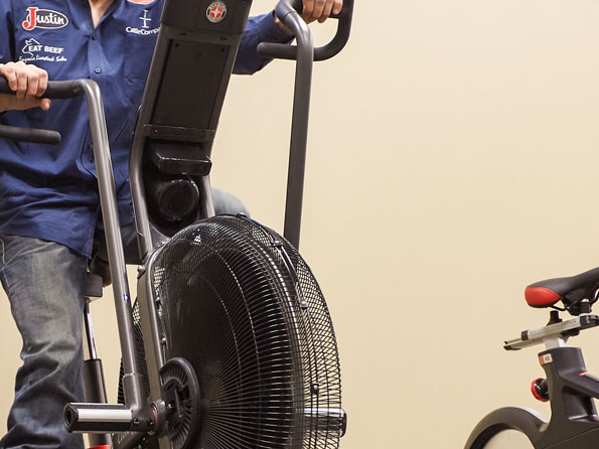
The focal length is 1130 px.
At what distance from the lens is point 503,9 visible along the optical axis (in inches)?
157

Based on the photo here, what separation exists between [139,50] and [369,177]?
1.24m

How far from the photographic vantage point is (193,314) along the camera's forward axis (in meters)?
1.89

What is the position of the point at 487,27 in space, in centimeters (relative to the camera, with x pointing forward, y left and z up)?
(396, -63, 66)

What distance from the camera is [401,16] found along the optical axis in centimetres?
380

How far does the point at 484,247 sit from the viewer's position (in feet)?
12.6

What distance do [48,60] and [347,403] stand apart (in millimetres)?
1534

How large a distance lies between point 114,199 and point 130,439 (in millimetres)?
439

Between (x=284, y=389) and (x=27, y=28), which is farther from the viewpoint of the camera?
(x=27, y=28)

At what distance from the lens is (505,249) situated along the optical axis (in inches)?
153

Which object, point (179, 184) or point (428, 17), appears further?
point (428, 17)

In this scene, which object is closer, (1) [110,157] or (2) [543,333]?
(1) [110,157]

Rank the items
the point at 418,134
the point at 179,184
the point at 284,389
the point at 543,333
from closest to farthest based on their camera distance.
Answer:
the point at 284,389, the point at 179,184, the point at 543,333, the point at 418,134

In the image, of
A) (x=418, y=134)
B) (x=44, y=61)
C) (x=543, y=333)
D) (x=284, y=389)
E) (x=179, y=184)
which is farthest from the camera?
(x=418, y=134)

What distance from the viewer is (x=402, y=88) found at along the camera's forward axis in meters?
3.77

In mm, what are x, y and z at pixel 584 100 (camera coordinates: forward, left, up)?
(4110, -975, 431)

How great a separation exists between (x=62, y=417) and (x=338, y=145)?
65.9 inches

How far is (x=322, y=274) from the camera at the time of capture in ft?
11.7

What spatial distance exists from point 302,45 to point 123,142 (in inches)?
26.3

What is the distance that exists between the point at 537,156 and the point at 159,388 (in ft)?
7.78

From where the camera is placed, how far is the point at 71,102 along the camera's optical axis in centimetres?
256

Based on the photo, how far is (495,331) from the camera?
12.5ft

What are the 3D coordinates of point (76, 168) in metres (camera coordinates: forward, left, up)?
(2.44, 0.49, 0.12)
